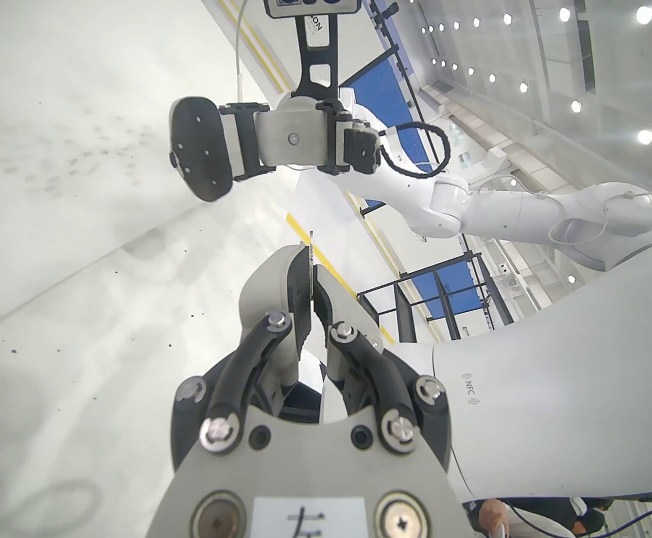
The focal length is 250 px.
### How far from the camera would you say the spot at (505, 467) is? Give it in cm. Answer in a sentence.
From the viewpoint of this photo, the spot at (505, 467) is 26.6 cm away.

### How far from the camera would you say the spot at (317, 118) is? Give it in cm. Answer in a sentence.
From the viewpoint of this photo, the spot at (317, 118) is 17.5 cm away.

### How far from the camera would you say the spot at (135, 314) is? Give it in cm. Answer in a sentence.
From the viewpoint of this photo, the spot at (135, 314) is 19.4 cm away.

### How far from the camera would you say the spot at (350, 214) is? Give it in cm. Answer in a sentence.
From the viewpoint of this photo, the spot at (350, 214) is 352.2 cm away.

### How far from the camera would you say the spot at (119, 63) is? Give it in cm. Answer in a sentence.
From the viewpoint of this photo, the spot at (119, 63) is 23.9 cm away.

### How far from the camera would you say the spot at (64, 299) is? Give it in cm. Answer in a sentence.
From the viewpoint of this photo, the spot at (64, 299) is 15.7 cm away.

